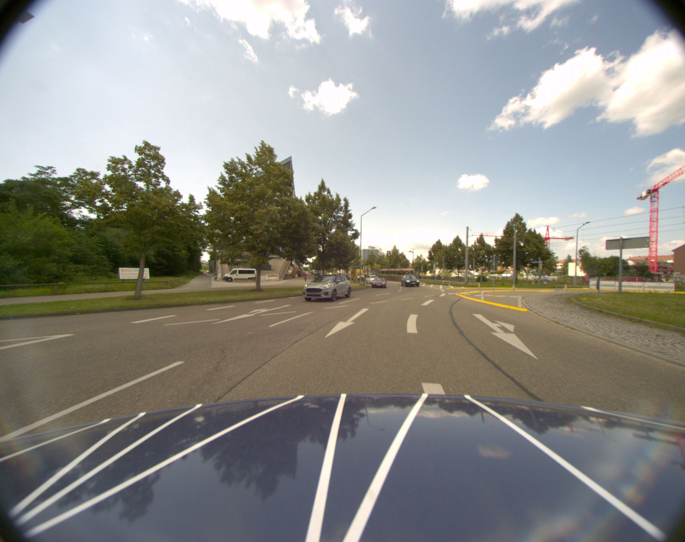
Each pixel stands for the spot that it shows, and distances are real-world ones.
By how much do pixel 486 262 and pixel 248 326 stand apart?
66.1 m

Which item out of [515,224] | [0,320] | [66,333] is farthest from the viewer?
[515,224]

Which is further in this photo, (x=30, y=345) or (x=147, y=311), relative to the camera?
(x=147, y=311)

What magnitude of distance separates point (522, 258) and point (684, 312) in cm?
4930

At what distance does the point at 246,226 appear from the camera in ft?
68.5

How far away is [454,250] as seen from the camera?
229 ft

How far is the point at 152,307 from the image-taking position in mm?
10946

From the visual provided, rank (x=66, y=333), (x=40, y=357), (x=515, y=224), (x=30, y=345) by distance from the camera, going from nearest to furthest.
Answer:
(x=40, y=357) → (x=30, y=345) → (x=66, y=333) → (x=515, y=224)

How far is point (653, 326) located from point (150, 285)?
29.2 meters

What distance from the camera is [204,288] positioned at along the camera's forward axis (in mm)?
25292

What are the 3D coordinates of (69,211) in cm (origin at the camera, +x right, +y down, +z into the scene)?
(-4014, -911, 3519)

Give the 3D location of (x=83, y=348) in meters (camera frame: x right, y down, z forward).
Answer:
(-5.88, 1.69, 5.43)

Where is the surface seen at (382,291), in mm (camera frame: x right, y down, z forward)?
(3872, 1796, 24231)

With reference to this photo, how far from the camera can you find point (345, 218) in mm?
27900

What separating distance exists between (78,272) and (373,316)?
35598 millimetres

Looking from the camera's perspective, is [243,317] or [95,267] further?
[95,267]

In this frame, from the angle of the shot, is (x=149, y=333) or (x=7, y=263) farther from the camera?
(x=7, y=263)

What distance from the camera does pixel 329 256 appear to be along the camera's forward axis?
29253 mm

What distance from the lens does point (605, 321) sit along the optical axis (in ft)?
25.3

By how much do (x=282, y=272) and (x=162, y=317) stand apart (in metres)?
40.9

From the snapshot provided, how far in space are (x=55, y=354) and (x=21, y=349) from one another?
1.28m

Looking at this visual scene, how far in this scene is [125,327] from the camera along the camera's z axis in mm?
7565

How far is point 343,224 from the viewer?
95.9 feet
